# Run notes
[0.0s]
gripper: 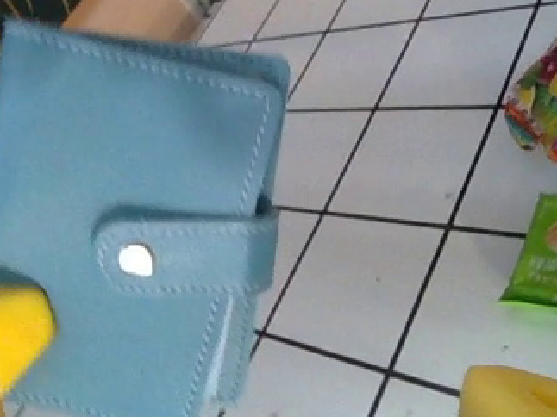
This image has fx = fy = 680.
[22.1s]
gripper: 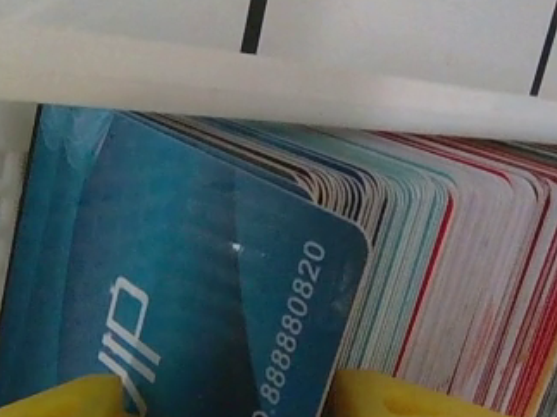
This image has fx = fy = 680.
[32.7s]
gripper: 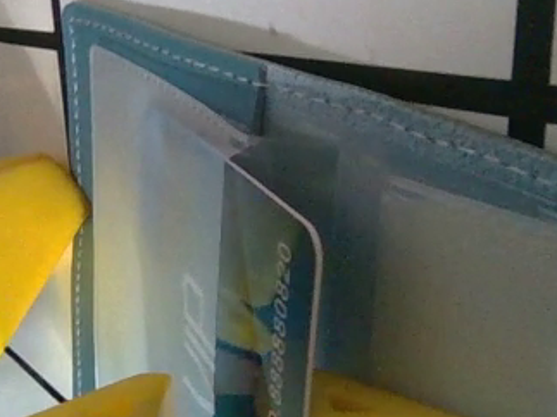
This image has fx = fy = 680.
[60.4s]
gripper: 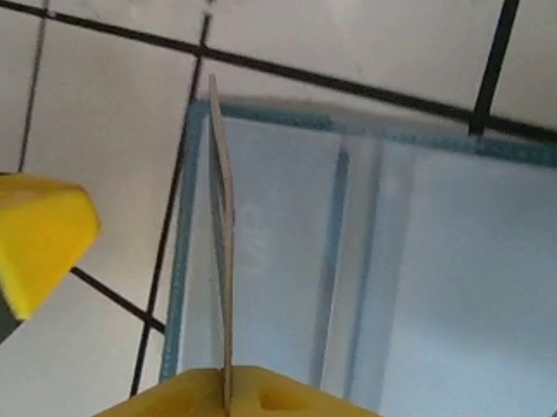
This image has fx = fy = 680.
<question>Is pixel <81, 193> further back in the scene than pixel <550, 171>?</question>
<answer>Yep</answer>
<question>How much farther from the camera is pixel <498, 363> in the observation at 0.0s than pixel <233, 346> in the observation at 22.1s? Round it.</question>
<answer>0.29m</answer>
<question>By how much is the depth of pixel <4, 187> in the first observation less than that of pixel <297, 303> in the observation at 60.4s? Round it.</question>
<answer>0.03m</answer>
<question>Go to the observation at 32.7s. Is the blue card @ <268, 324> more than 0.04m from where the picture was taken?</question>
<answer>Yep</answer>
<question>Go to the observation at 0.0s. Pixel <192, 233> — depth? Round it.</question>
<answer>Around 0.18m</answer>
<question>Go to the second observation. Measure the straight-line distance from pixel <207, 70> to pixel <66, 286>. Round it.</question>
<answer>Around 0.04m</answer>
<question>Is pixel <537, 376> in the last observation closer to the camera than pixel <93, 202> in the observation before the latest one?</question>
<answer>Nope</answer>
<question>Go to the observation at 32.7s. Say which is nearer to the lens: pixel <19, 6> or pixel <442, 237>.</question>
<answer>Pixel <442, 237></answer>
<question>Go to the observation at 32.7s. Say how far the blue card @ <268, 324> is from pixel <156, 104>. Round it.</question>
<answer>Around 0.04m</answer>
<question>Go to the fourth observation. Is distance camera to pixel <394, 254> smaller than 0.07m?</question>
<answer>Nope</answer>
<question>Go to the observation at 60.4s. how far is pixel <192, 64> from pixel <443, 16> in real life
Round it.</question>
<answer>Around 0.09m</answer>
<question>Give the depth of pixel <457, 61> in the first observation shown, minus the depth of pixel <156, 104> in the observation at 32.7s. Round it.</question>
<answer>0.42m</answer>
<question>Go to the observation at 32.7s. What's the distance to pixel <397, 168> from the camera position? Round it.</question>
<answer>Around 0.08m</answer>
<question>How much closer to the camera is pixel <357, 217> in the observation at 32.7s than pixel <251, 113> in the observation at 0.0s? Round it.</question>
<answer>0.09m</answer>
